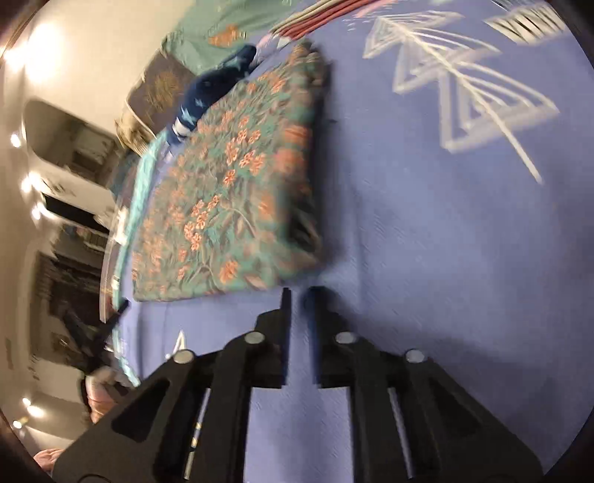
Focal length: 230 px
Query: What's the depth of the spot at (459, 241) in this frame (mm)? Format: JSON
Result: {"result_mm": 79}
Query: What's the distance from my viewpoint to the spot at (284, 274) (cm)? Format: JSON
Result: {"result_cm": 11.7}
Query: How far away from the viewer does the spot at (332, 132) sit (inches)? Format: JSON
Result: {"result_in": 5.8}
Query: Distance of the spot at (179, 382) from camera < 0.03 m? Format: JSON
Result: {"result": false}
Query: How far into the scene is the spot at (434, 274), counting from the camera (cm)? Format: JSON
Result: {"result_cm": 8.2}
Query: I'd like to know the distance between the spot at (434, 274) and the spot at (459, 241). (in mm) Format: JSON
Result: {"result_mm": 18}
